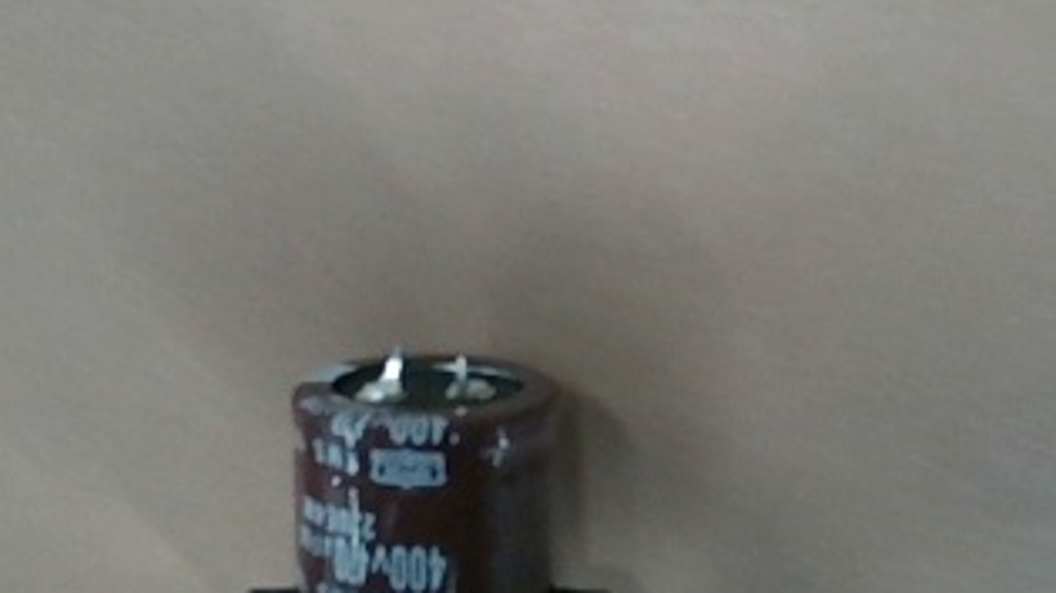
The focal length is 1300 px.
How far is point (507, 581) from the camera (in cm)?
13.9
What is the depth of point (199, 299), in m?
0.174
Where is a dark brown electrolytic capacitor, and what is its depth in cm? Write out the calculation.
Pixel: (424, 450)
Endpoints: (303, 587), (551, 587)
Size in pixels = 551 - 303 = 248 px
Physical size ≈ 2.7 cm
Depth = focal length · physical size / size in pixels = 1300 · 2.7 / 248 = 14.2 cm
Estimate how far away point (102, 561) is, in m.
0.181
